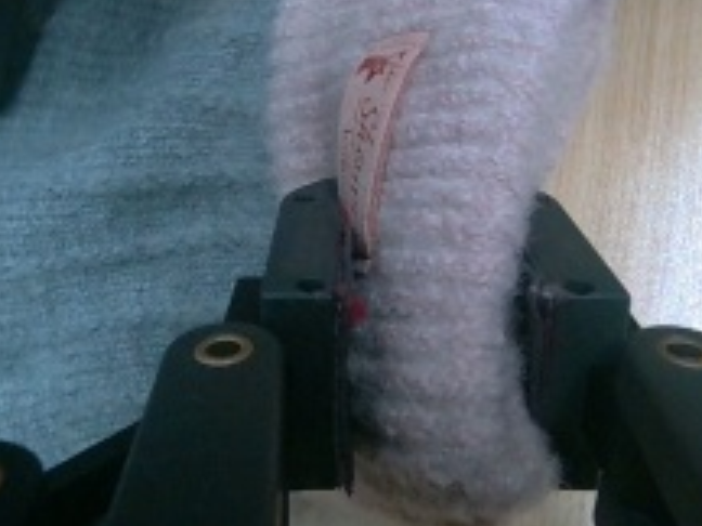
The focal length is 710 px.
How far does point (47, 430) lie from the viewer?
117 mm

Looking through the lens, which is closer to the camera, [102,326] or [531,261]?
[531,261]

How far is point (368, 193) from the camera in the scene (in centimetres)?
9.5

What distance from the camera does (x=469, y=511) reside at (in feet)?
0.283

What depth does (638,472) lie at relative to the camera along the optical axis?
0.231ft

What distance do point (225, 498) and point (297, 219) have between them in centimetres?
4.6

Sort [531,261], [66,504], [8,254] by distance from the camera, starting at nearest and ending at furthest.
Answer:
[66,504] < [531,261] < [8,254]

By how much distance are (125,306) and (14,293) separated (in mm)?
19

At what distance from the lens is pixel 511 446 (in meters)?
0.083

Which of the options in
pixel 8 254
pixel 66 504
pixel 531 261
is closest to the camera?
pixel 66 504

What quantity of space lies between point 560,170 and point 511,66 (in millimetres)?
52

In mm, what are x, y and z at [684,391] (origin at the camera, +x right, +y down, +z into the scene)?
(31, 12, 66)

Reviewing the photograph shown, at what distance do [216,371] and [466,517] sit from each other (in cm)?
3.8

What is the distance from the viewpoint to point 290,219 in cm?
9.4

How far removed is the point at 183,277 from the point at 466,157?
61 mm

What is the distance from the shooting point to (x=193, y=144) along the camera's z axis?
0.423 ft

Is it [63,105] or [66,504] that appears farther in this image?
[63,105]

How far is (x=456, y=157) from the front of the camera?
3.55 inches

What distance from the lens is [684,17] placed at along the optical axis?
14.5 cm

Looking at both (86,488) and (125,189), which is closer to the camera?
(86,488)

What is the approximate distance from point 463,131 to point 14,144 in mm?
86

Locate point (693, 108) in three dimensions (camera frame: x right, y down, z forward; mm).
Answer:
(68, -31, 138)

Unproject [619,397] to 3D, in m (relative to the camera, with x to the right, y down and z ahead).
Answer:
(0.028, 0.014, 0.074)
